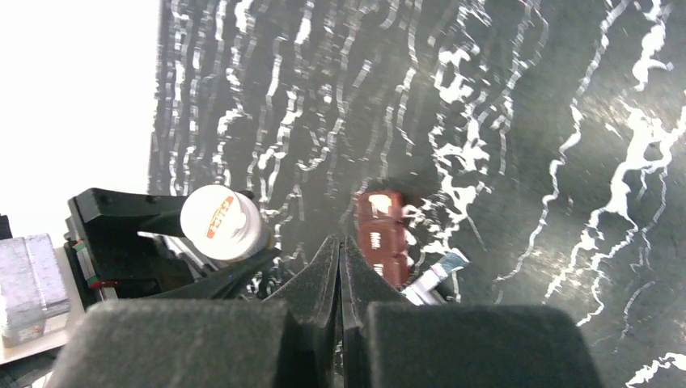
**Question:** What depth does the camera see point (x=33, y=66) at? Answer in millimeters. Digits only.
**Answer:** 546

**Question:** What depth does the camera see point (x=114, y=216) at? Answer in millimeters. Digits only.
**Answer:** 224

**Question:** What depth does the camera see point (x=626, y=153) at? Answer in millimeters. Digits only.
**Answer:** 212

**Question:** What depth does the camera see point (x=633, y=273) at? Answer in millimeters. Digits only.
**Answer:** 215

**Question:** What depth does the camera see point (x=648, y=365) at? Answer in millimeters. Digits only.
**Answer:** 214

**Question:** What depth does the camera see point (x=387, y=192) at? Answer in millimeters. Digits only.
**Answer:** 313

